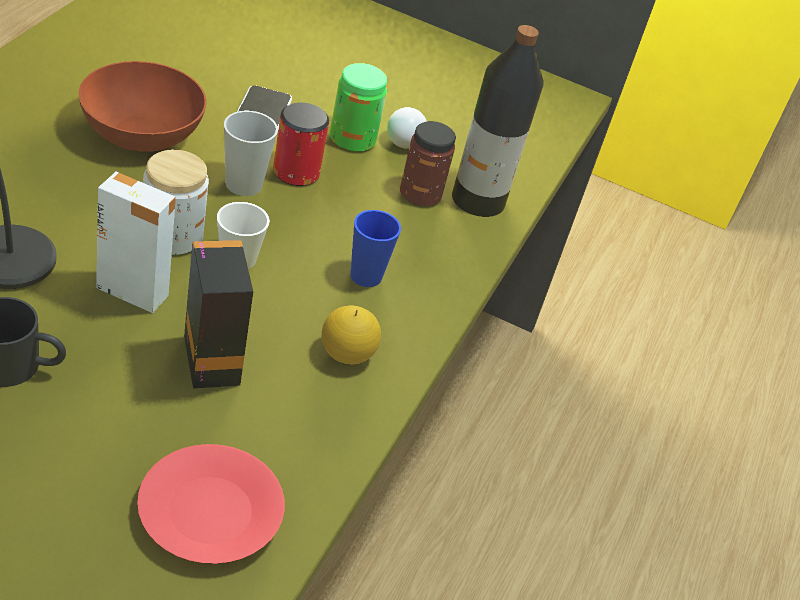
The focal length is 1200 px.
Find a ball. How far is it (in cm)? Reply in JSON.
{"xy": [404, 126], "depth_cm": 192.8}
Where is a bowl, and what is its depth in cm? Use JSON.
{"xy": [142, 104], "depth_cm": 190.8}
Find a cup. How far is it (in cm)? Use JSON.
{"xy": [243, 227], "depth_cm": 170.3}
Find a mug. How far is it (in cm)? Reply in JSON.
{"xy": [24, 350], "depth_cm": 143.9}
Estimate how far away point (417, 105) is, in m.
2.074
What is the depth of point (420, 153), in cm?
180.4
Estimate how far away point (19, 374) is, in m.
1.460
